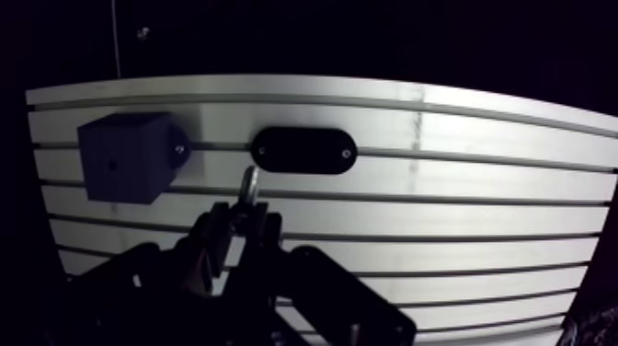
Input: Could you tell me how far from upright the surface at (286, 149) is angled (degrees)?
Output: About 84°
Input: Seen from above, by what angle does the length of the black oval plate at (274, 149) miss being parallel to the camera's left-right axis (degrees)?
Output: About 0°
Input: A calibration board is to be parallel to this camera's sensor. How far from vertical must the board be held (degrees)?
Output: About 72°
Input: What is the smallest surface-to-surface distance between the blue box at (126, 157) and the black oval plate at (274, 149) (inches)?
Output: About 2.5 in
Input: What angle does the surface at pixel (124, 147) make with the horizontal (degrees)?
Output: About 1°
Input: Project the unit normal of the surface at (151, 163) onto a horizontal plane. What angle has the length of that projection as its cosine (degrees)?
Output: About 4°
